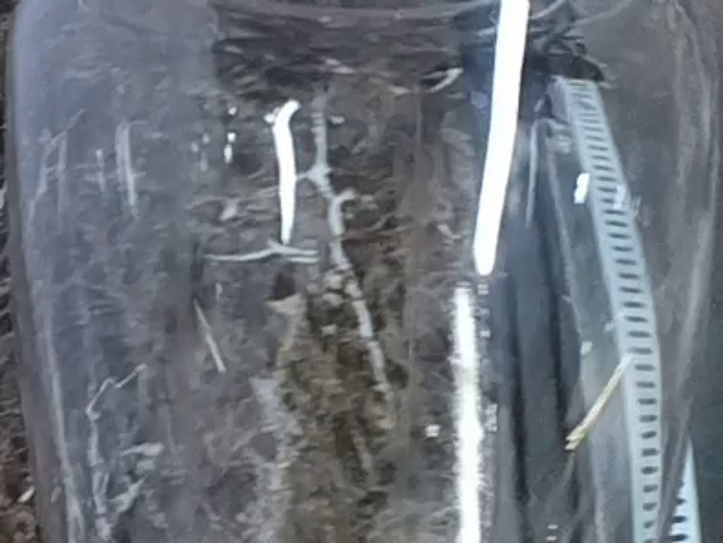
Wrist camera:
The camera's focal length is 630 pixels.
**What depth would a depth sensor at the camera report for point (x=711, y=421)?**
Roughly 35.3 centimetres.

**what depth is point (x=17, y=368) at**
Roughly 32.9 centimetres.

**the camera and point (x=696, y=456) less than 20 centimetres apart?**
No.

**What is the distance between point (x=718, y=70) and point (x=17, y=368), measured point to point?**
Roughly 64.1 centimetres.

